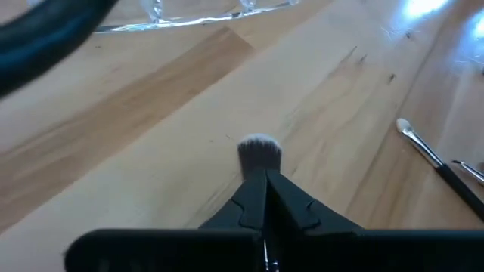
What lateral correction lines the TCP up with the makeup brush seen at column 448, row 174? Answer in cm. Round it. Answer in JSON. Use signs: + is left.

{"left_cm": -12}

What movement along the gripper's own three axes takes its tips to the fluffy brush seen at column 259, row 148? Answer in cm. Round it. Answer in JSON. Use signs: + is left and down and forward.

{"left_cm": 0, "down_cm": -1, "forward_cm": 2}

Distance the end effector must still advance to draw even with the makeup brush seen at column 448, row 174? Answer in cm. Round it. Answer in JSON.

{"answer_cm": 4}

